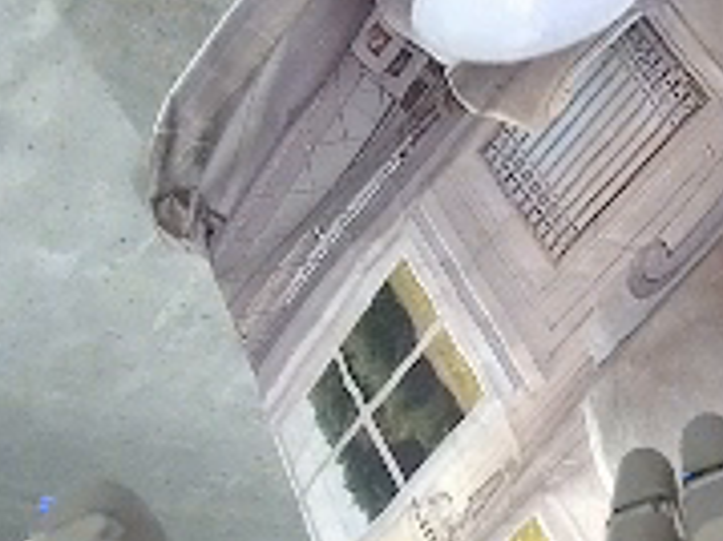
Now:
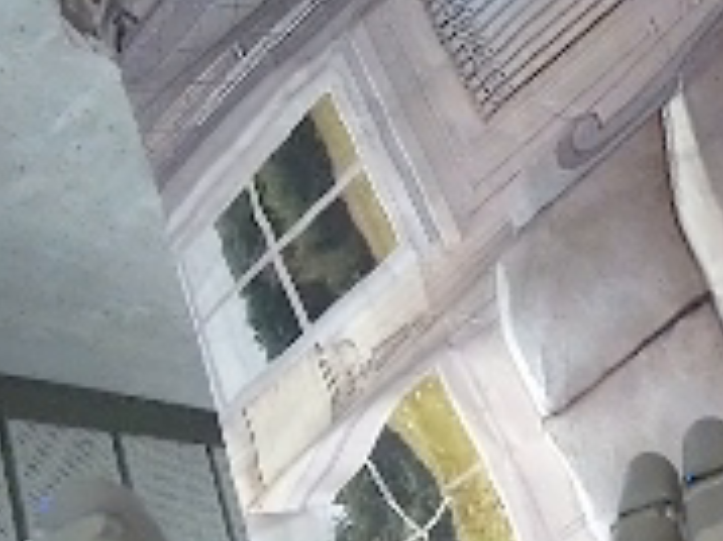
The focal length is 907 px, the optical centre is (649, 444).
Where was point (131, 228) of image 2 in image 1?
[228, 405]
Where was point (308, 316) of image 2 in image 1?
[403, 474]
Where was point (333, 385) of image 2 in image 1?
[433, 540]
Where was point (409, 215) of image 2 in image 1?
[492, 365]
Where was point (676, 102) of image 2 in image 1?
out of view
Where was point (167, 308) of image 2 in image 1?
[265, 476]
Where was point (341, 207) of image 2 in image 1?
[425, 365]
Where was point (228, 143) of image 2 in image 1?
[314, 318]
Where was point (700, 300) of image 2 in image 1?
out of view
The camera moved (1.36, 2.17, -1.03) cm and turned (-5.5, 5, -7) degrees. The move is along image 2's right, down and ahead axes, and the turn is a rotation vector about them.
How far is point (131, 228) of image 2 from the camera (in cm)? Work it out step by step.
In image 1: (228, 405)
Lens distortion: small, but non-square pixels can throw off triangulation
Depth ≈ 141.5 cm
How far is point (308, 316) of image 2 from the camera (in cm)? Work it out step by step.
In image 1: (403, 474)
Lens distortion: small, but non-square pixels can throw off triangulation
Depth ≈ 84.0 cm
